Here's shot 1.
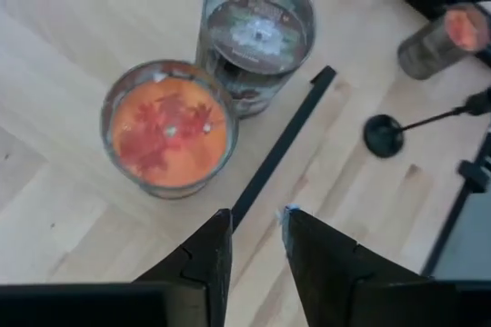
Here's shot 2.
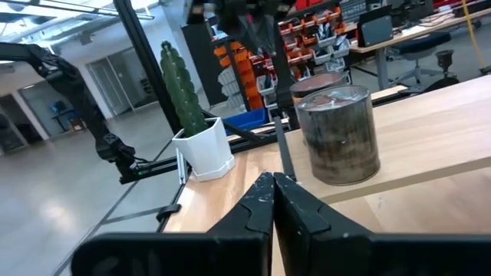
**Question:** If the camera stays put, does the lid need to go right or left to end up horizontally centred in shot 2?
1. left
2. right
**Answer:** 1

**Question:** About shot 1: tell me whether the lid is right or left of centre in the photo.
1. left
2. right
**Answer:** 1

